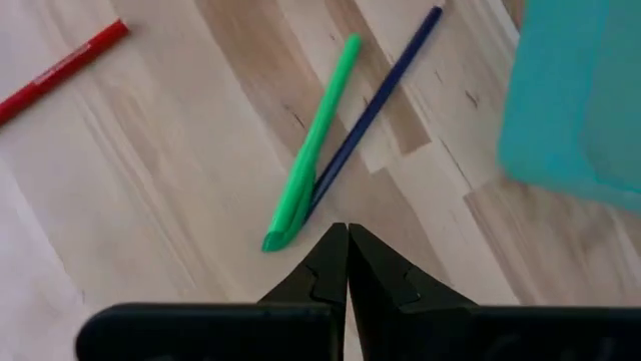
sensor-to-spot at 262,280 distance (inches) = 7
Euclidean distance the spot at 173,272 to the spot at 612,96 (inches) = 12
distance between the spot at 492,42 and the spot at 450,255 (inches) = 5
the spot at 450,255 depth (inches) = 8
measured distance the spot at 555,140 to the spot at 262,280 (inches) = 8
foreground pick, the spot at 612,96 vs the spot at 173,272 = spot at 173,272
